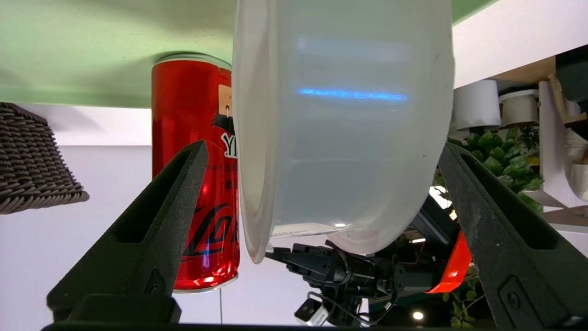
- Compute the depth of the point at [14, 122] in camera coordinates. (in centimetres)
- approx. 28.5 cm
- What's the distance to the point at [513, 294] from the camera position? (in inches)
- approx. 2.9 in
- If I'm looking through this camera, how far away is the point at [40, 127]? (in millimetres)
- approx. 338 mm
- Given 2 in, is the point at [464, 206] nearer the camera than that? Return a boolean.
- false
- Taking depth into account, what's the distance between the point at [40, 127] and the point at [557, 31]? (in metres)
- approx. 0.478 m
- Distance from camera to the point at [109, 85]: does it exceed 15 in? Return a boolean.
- false
